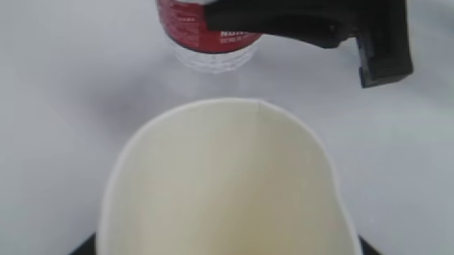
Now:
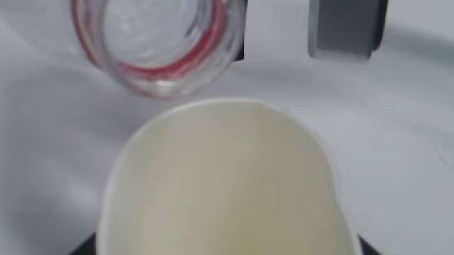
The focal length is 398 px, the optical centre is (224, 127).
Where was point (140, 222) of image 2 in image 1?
moved
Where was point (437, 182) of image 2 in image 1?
out of view
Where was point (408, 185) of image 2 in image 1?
out of view
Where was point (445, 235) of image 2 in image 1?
out of view
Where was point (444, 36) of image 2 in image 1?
out of view
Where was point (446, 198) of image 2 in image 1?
out of view
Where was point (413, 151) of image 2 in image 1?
out of view
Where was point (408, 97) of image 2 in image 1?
out of view
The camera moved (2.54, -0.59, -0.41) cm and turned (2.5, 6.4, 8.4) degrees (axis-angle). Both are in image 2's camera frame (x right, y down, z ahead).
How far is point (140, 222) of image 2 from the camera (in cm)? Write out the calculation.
Match in image 1: it moved, so can't triangulate
Depth by eye ~ 11.8 cm
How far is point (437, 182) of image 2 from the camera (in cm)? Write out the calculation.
Match in image 1: out of view, so can't triangulate
Depth by eye ~ 28.9 cm
